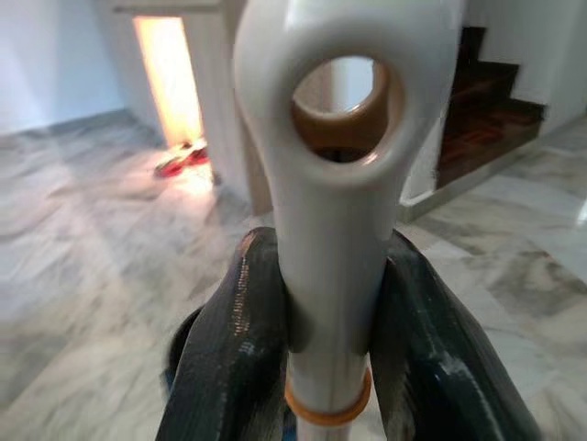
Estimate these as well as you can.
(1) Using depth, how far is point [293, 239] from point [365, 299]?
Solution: 2.0 cm.
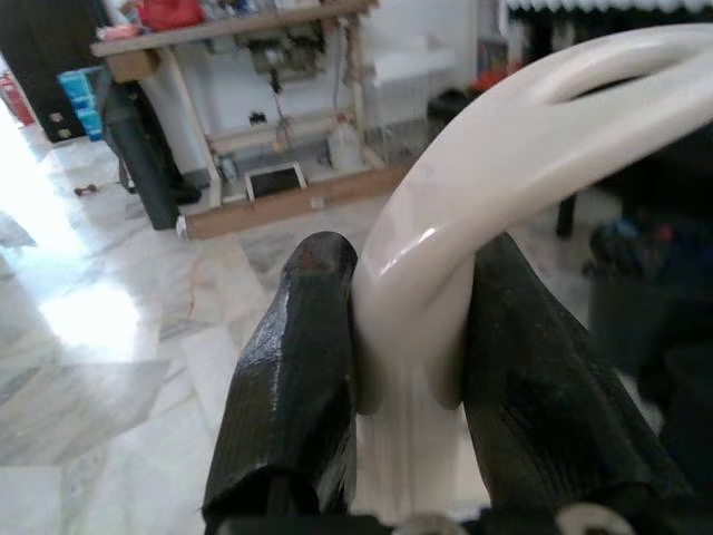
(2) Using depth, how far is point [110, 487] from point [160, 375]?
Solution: 30.7 cm.
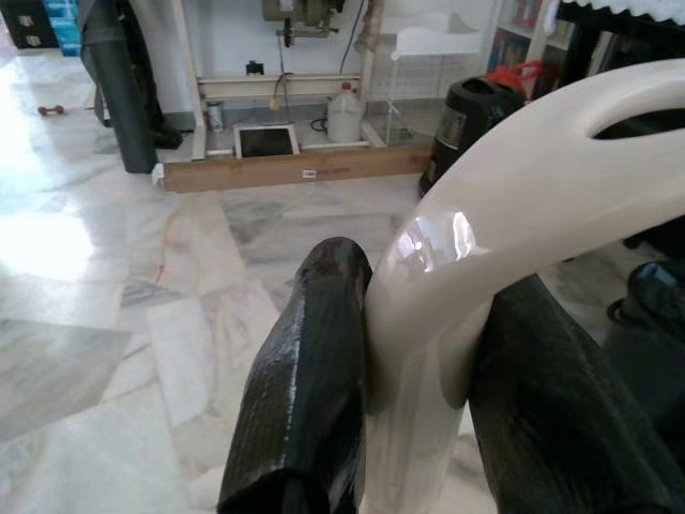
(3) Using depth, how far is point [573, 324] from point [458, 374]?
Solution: 1.9 cm.
